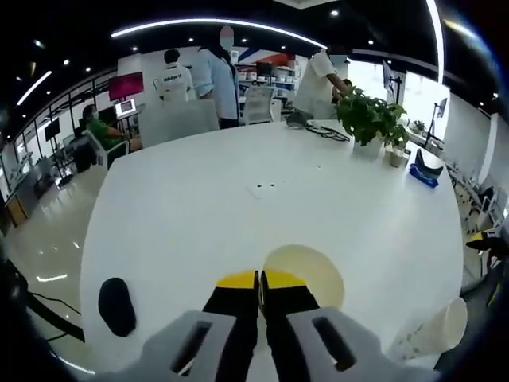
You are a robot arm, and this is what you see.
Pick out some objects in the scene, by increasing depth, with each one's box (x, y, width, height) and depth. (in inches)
- green potted plant: [336, 88, 72, 69], 20.6 in
- black cable: [304, 125, 46, 17], 36.0 in
- white office chair: [243, 86, 33, 39], 83.0 in

